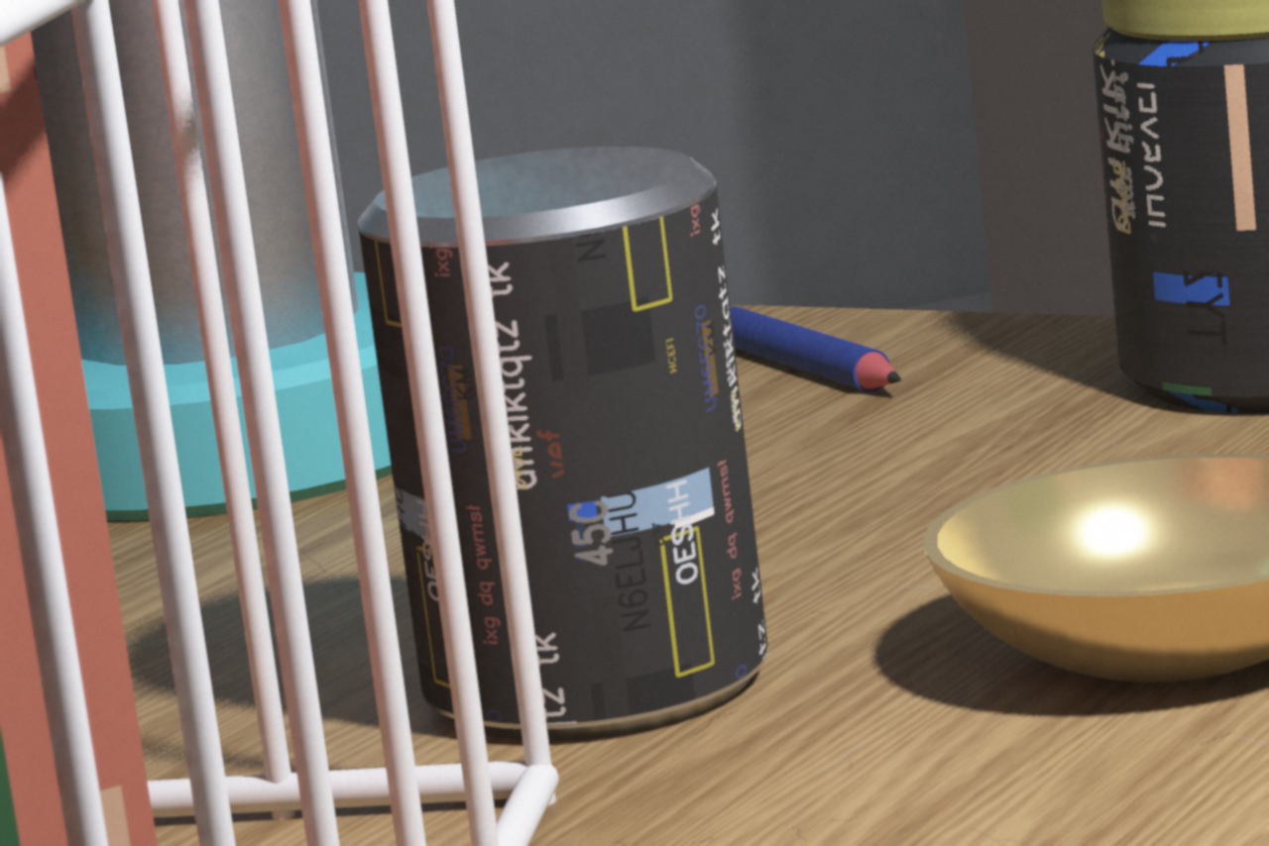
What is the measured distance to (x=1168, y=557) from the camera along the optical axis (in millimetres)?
825

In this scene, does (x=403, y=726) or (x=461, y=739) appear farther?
(x=461, y=739)

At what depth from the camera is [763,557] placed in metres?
0.891

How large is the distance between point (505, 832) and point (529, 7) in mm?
3446

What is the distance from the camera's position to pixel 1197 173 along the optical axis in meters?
0.946

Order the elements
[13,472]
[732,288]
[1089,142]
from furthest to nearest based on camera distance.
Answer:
[732,288]
[1089,142]
[13,472]

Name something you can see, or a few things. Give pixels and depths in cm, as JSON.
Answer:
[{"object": "can", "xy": [584, 438], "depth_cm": 76.2}, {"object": "marker", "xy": [811, 351], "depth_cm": 104.3}]

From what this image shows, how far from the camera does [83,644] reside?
0.553 meters

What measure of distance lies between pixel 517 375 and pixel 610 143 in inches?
135.06

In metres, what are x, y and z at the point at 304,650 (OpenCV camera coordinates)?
(-0.050, 0.034, 0.579)

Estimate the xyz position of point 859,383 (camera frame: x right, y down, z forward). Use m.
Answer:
(0.060, -0.010, 1.024)

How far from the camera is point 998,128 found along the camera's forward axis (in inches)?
97.74

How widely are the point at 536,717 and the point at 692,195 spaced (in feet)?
0.363

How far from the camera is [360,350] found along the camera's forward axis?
99.0 centimetres

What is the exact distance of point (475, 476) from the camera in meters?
0.768

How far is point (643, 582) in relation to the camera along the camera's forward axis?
2.533ft

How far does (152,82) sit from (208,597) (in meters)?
0.147

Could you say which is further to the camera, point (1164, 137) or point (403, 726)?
point (1164, 137)
